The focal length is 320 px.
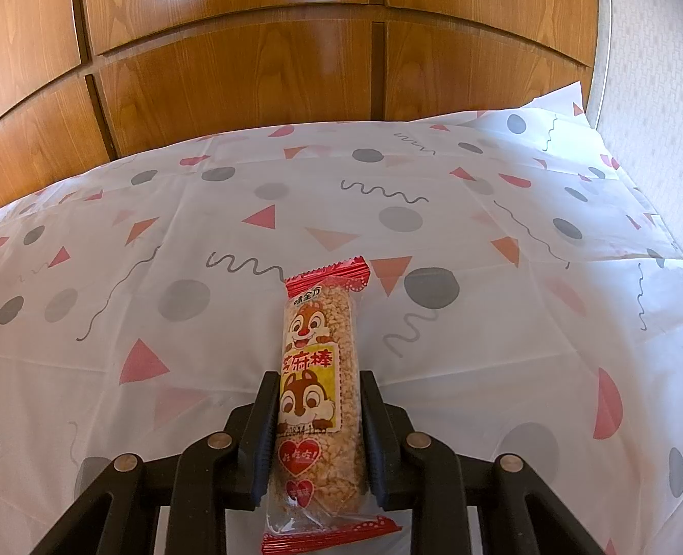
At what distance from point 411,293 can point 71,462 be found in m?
0.187

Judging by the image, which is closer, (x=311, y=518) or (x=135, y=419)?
(x=311, y=518)

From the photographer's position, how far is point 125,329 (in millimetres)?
138

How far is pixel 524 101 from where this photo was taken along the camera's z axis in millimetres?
365

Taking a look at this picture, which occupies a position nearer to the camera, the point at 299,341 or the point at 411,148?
the point at 299,341

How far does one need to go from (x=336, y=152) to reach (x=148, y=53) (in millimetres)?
291

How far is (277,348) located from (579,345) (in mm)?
160

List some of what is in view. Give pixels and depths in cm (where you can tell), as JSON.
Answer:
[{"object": "wooden panelled wall", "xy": [222, 59], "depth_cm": 30.2}, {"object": "pale wall", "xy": [672, 94]}, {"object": "long sesame stick packet", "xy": [317, 401], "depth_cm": 9.2}, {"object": "tablecloth", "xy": [478, 299], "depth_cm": 15.8}]

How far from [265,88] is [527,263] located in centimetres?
35.3

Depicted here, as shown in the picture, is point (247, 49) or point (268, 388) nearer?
point (268, 388)

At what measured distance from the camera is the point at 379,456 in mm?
73

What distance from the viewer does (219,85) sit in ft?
1.065

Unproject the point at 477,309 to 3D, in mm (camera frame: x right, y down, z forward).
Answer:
(71, 16, 152)

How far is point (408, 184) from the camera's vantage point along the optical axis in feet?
0.816

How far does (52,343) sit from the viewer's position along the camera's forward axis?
12.5 cm

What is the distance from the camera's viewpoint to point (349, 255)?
0.182 metres

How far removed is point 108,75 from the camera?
27.0 cm

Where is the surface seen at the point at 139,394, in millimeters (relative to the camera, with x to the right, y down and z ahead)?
(-89, 51, 111)
